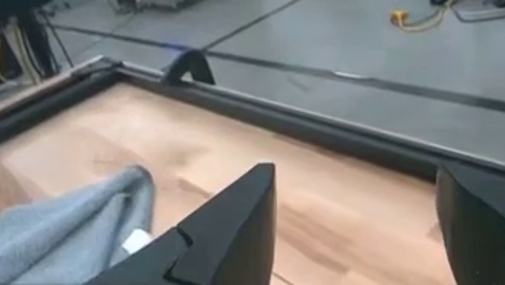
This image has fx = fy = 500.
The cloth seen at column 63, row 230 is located 0.367 m from the end effector's fingertips.
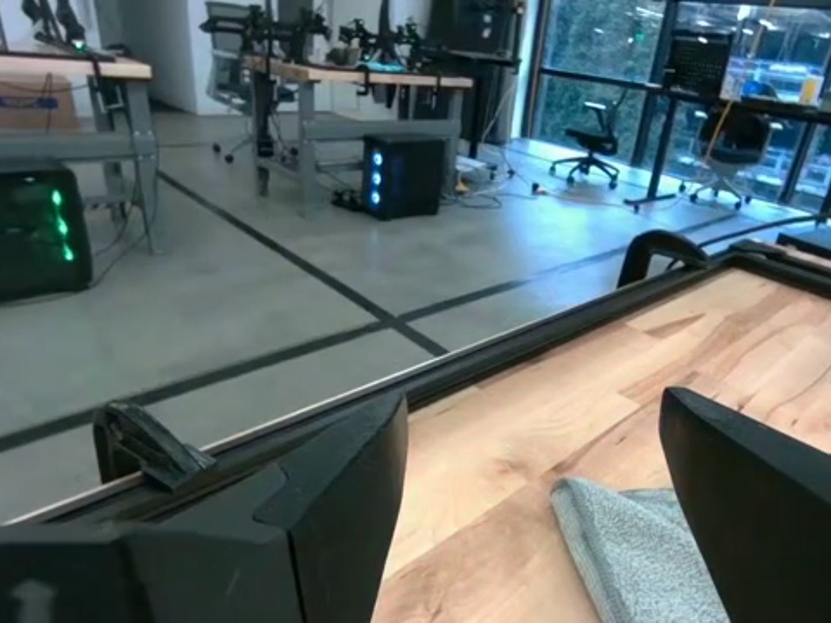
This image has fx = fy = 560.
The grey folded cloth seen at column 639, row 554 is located 0.196 m from the end effector's fingertips.
